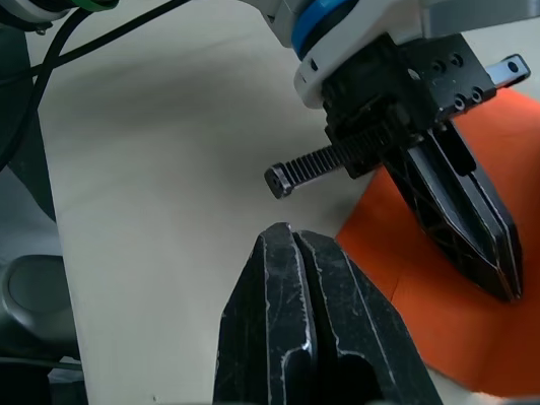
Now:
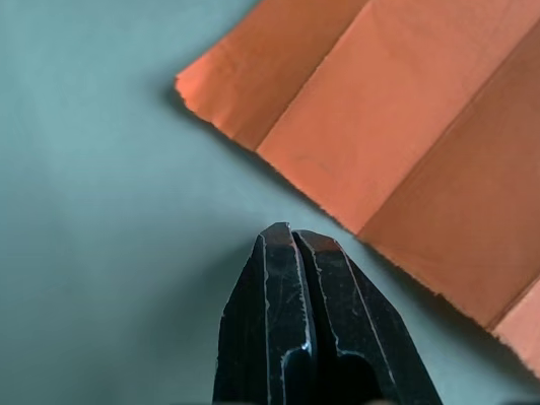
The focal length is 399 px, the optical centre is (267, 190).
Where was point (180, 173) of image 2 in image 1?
hidden
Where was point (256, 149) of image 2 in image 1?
hidden
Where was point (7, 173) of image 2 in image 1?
[157, 314]
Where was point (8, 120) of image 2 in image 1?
[155, 274]
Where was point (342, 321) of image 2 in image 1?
on the gripper
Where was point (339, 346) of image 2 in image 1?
on the gripper
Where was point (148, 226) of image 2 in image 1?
hidden
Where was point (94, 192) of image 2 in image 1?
hidden
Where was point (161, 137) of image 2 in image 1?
hidden
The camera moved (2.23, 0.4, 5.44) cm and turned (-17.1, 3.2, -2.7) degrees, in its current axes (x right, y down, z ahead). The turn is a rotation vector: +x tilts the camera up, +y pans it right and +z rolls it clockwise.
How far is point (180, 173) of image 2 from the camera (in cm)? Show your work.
In image 1: hidden, so can't triangulate
Depth: about 11.7 cm
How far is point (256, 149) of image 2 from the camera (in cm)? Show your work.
In image 1: hidden, so can't triangulate
Depth: about 11.5 cm
